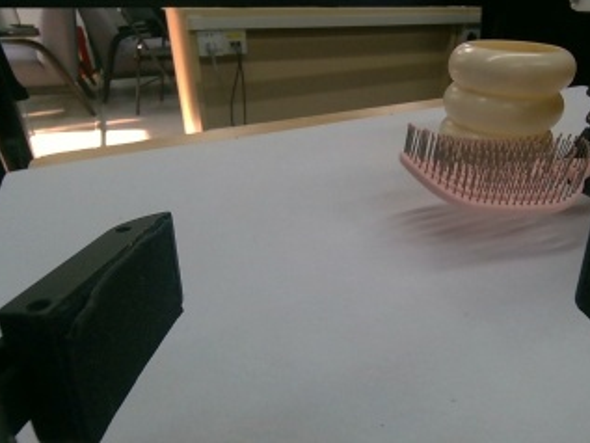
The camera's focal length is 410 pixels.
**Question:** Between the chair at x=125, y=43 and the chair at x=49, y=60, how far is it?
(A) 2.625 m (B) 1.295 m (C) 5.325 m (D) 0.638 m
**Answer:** (D) 0.638 m

